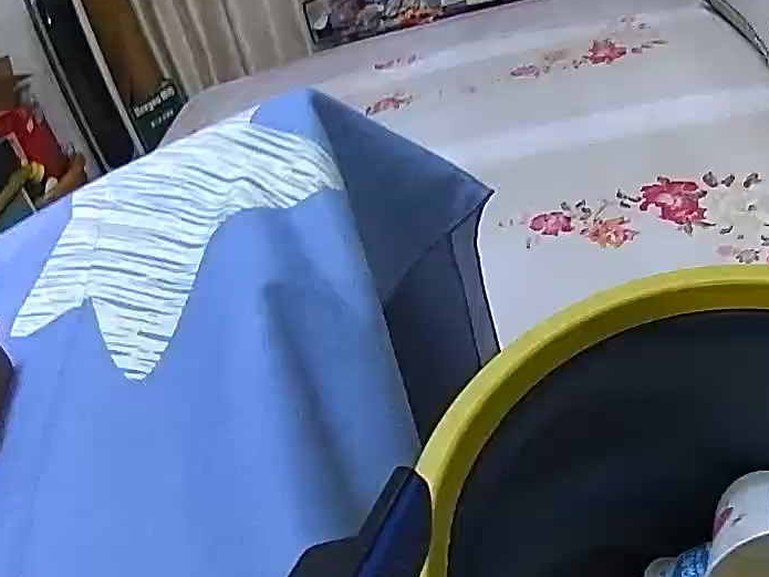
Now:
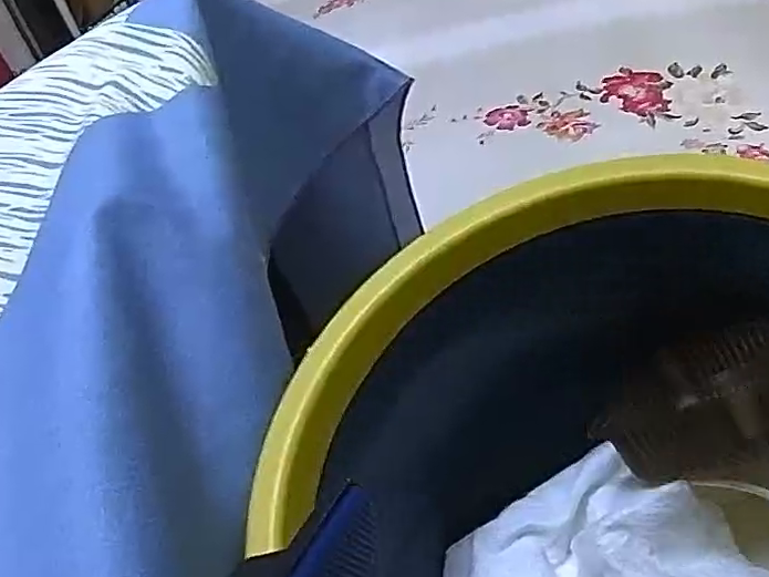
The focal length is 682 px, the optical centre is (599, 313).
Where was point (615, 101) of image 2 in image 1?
[654, 209]
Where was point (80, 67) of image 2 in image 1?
[208, 159]
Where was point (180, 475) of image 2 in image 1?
[350, 506]
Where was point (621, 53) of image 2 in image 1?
[658, 162]
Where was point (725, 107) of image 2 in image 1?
[757, 215]
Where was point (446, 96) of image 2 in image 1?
[493, 201]
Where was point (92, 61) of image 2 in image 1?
[219, 155]
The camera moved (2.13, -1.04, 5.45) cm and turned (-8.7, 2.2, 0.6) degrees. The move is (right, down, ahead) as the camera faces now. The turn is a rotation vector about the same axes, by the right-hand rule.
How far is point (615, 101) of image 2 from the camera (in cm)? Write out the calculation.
Match in image 1: (654, 209)
Lens distortion: too large to triangulate
Depth by eye ≈ 104.0 cm
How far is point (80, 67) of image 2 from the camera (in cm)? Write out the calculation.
Match in image 1: (208, 159)
Lens distortion: too large to triangulate
Depth by eye ≈ 22.9 cm
